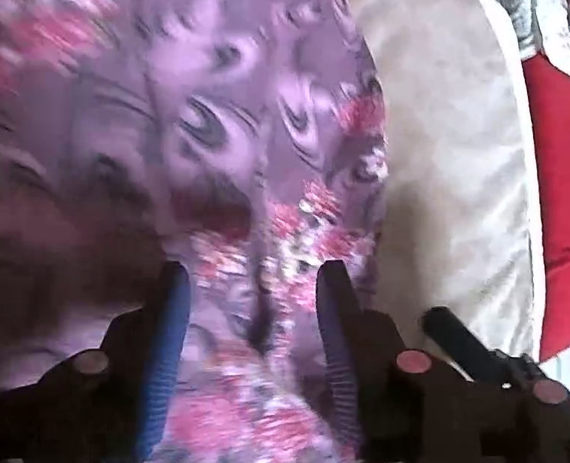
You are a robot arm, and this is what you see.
> I need to know which is nearer the camera, the surface at (68,159) or the surface at (405,255).
A. the surface at (405,255)
B. the surface at (68,159)
B.
> How far does the surface at (347,140) sit from the surface at (440,181)?
A. 5.1 centimetres
B. 10.2 centimetres
B.
> Tell me how far into the scene the surface at (347,140) sits, measured from the camera.
A. 21.1 centimetres
B. 9.9 centimetres
A.
> How much distance separates the camera from the surface at (382,50)?
A. 44.4 centimetres
B. 26.3 centimetres
C. 15.6 centimetres
B.
> Has the surface at (482,263) got more than 10 centimetres of space between it and the camera?
A. Yes
B. No
A.
